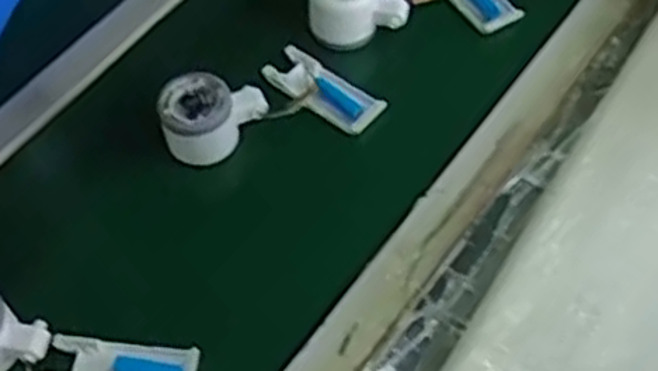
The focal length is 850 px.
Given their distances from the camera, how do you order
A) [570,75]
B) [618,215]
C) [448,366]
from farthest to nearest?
[570,75]
[618,215]
[448,366]

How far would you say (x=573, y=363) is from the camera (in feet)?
1.933

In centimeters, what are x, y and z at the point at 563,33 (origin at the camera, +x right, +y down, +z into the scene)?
(19.9, -13.0, 74.3)

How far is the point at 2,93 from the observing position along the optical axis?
778mm

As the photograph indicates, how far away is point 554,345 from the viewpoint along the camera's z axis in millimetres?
593

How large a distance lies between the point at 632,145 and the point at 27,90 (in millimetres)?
502

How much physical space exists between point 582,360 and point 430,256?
12.5 cm

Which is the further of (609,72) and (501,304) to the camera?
(609,72)

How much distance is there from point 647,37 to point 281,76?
318mm

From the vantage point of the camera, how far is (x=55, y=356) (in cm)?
59.4

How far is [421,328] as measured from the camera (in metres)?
0.603

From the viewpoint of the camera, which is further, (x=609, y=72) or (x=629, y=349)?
(x=609, y=72)

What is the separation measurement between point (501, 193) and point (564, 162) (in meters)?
0.056

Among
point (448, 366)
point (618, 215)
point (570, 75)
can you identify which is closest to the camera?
point (448, 366)

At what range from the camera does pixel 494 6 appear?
773 millimetres

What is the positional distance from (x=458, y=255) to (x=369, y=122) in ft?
0.449

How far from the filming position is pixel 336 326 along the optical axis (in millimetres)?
606

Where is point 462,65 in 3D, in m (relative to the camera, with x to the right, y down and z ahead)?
(0.114, -0.103, 0.746)

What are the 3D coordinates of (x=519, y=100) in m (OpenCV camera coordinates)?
(0.154, -0.069, 0.704)

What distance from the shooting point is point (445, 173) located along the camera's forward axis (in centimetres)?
66.8

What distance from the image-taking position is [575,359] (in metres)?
0.591

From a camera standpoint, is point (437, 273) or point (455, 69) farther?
point (455, 69)

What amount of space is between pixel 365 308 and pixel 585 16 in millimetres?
330
